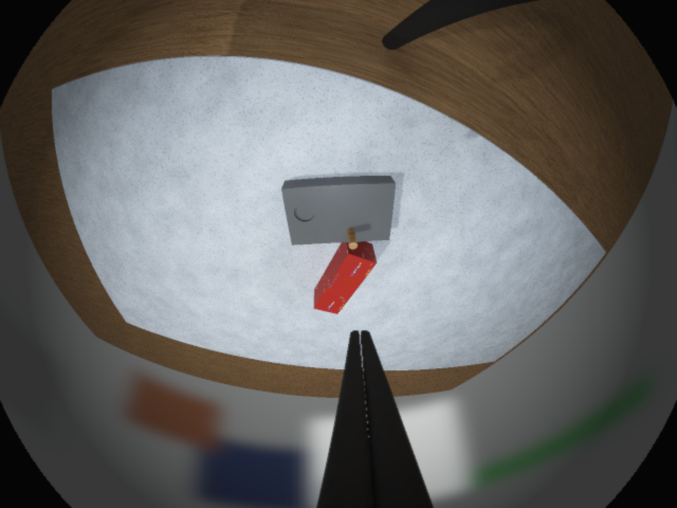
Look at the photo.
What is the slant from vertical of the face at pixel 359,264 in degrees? 89
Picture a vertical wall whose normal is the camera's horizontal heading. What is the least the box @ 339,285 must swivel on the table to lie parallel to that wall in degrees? 65
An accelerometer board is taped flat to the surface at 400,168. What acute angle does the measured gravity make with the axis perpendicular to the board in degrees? 0
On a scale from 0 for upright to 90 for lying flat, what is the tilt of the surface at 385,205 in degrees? 90
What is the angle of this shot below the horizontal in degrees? 49
